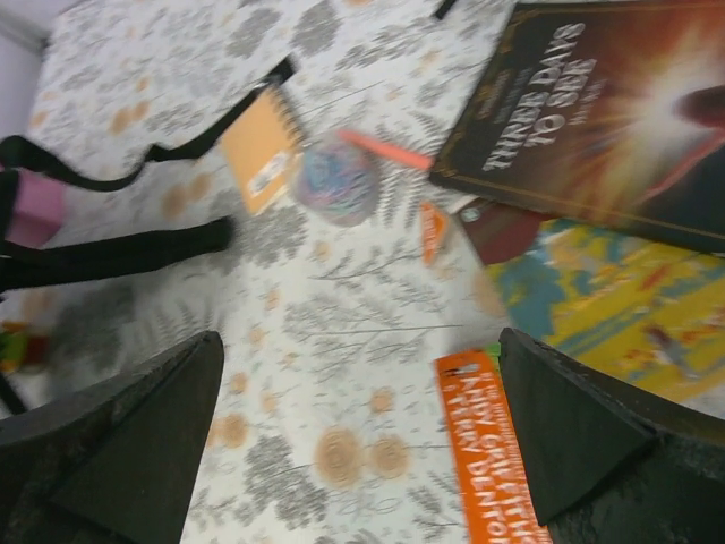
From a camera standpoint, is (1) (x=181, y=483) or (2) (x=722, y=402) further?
(2) (x=722, y=402)

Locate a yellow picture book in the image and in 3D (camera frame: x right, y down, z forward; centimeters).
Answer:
(659, 307), at (14.3, 1.7, 23.3)

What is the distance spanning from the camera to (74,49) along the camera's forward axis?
734mm

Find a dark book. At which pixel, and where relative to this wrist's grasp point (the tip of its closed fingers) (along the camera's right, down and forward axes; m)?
(648,125), offset (0.155, -0.099, 0.114)

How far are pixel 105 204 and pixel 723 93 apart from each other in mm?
600

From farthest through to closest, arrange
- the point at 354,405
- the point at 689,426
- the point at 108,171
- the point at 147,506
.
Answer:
the point at 108,171 → the point at 354,405 → the point at 147,506 → the point at 689,426

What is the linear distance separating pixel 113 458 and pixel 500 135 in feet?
0.970

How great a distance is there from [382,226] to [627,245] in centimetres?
17.9

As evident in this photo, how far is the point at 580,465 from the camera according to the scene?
0.303ft

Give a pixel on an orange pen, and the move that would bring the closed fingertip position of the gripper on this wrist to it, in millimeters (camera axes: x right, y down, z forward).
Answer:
(389,147), offset (22, -119, 241)

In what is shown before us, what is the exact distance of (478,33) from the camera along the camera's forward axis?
1.240 ft

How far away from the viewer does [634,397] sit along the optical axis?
0.090 meters

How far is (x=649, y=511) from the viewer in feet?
0.230

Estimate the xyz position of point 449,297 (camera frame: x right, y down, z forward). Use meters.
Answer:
(0.060, 0.018, 0.341)

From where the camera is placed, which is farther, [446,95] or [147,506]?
[446,95]

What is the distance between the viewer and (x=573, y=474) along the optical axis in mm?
95

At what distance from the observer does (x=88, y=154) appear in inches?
25.09

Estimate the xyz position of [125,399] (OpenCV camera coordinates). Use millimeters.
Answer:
(-44, 24, 90)

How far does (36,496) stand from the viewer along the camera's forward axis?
2.54 inches

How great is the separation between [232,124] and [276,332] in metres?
0.226
